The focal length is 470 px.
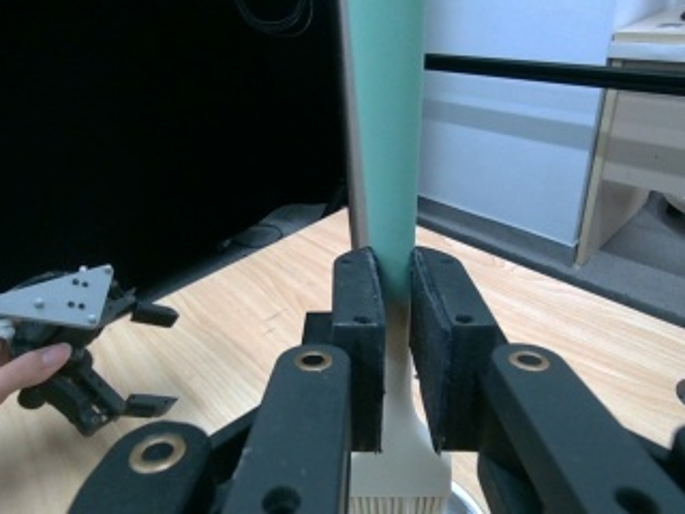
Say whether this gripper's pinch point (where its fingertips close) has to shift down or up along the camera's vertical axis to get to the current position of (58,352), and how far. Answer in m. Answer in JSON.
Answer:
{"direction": "down", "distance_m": 0.064}

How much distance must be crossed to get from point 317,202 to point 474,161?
0.580m

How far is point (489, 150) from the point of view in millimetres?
1590

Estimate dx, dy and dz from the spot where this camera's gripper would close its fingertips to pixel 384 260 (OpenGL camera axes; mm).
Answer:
(-2, 8, 11)

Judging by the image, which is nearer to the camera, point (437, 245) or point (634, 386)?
point (634, 386)

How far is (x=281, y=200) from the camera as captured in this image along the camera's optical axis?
159.3 centimetres

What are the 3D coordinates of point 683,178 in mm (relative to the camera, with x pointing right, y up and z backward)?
(936, 214, -1245)

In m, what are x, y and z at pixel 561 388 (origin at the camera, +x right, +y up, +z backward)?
(0.030, -0.018, -0.062)

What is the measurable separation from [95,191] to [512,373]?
127.0cm

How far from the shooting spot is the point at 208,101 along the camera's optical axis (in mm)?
1272

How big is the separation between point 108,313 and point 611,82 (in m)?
1.048

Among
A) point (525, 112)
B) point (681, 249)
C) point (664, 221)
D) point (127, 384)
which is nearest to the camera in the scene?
point (127, 384)

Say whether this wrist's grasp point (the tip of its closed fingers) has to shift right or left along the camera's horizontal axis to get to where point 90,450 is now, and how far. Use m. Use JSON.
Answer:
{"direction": "left", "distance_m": 0.241}

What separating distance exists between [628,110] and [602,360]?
1.095 metres

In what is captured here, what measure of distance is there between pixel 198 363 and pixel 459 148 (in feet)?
4.563

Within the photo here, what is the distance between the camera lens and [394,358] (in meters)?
0.120

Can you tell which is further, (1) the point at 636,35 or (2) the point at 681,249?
(2) the point at 681,249

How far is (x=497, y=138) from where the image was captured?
154.7 cm

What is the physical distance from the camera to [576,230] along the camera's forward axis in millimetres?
1502

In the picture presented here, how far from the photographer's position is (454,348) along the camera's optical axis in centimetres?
7.6

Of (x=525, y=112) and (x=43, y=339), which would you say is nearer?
(x=43, y=339)

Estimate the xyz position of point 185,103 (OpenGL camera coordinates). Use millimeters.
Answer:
(-414, 404, -1230)

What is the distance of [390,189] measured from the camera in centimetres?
9.0

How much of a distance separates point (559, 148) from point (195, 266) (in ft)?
3.871

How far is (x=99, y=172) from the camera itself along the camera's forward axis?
1142 mm

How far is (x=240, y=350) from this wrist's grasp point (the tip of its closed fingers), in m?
0.438

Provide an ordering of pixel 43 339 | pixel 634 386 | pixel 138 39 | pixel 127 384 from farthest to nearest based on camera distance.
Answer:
pixel 138 39 → pixel 127 384 → pixel 634 386 → pixel 43 339
